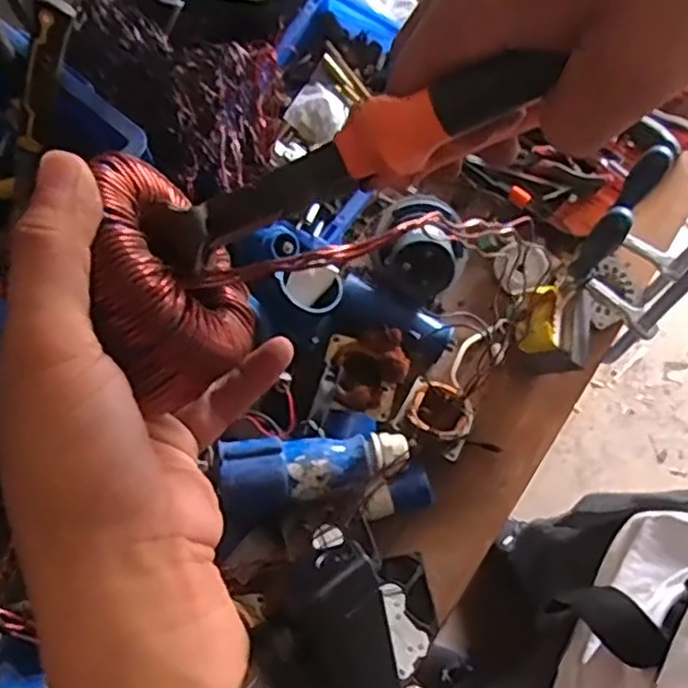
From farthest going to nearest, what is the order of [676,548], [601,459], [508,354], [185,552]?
1. [601,459]
2. [508,354]
3. [676,548]
4. [185,552]

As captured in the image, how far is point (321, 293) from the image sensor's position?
74.7 centimetres

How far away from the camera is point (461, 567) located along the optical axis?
28.67 inches

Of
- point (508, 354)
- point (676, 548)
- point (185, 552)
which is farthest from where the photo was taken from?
point (508, 354)

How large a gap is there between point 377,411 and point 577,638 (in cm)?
32.1

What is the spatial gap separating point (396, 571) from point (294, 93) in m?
0.58

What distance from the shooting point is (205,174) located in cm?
79.6

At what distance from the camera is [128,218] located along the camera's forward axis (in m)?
0.21

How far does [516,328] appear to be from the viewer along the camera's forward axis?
769 millimetres

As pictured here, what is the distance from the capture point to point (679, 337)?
5.068 ft

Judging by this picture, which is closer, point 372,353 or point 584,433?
point 372,353

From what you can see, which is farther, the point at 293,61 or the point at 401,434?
the point at 293,61

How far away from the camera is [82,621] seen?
17.8 cm

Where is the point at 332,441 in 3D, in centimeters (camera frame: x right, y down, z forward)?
(-1.1, 9.7, 68.9)

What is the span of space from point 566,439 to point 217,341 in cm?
135.0

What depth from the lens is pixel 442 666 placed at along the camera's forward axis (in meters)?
1.24

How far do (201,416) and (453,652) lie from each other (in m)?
1.17

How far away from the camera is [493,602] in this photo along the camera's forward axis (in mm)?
1275

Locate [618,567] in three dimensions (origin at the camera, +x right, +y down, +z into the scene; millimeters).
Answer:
(197, 160, 498)

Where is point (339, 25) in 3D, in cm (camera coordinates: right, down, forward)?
(-0.6, -40.2, 87.8)

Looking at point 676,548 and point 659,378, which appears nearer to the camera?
point 676,548

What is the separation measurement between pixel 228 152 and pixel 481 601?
0.94 meters
